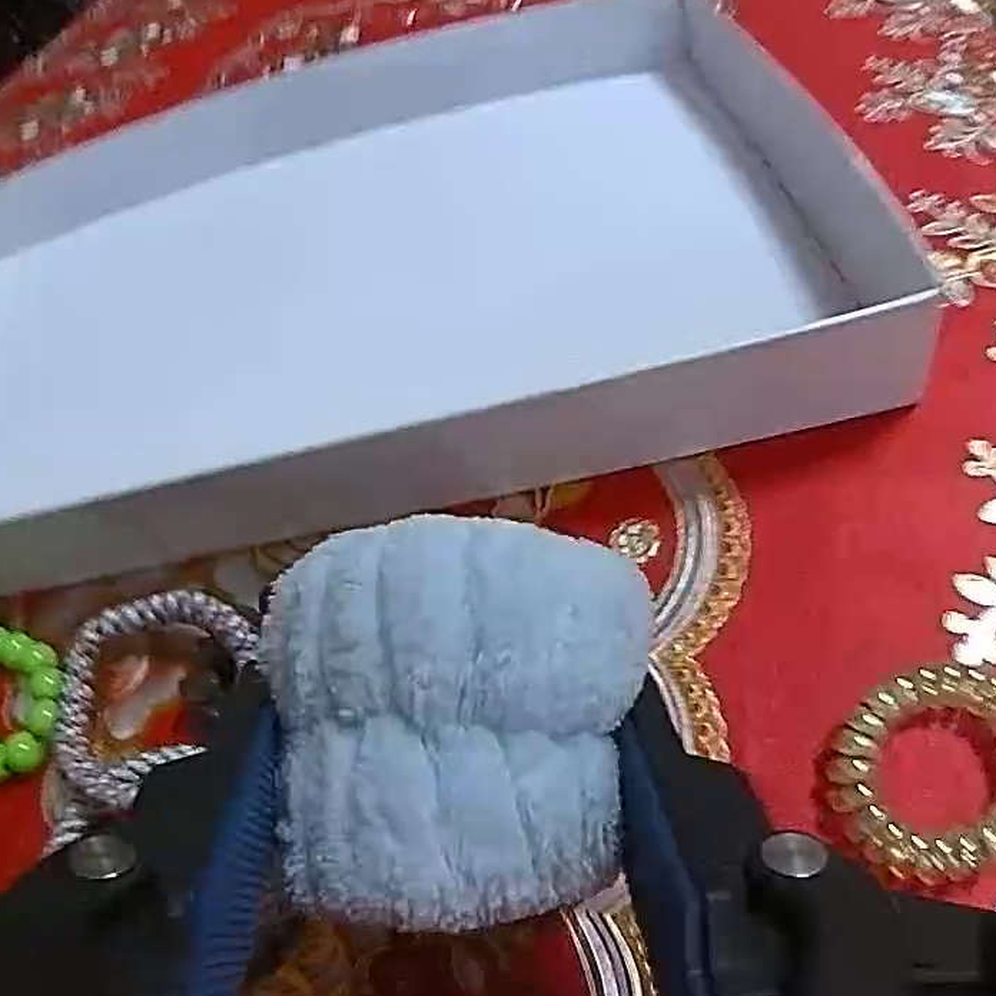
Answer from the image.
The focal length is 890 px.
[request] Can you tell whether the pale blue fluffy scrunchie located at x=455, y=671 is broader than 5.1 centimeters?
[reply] no
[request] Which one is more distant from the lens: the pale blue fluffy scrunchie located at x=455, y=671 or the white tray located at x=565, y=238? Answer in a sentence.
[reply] The farther one is the white tray.
